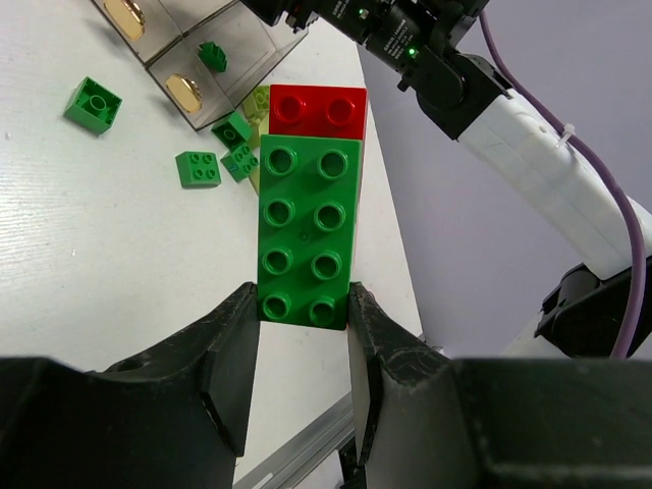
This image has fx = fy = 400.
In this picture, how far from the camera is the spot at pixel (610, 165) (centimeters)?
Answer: 62cm.
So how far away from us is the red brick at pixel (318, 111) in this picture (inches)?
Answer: 5in.
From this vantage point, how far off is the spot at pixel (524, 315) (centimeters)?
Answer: 73cm.
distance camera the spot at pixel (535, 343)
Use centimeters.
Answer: 39cm.
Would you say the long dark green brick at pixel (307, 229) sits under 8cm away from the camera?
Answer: No.
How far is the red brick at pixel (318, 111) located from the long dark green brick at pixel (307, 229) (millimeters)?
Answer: 38mm.
